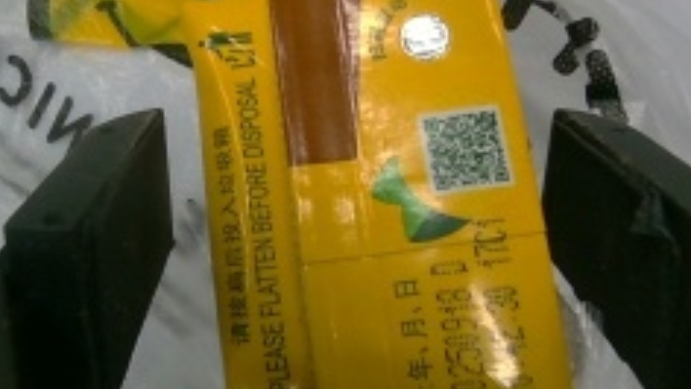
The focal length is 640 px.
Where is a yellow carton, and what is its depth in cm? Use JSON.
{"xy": [396, 361], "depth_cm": 7.0}
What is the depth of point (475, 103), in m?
0.07
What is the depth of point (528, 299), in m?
0.07
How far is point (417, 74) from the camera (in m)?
0.08
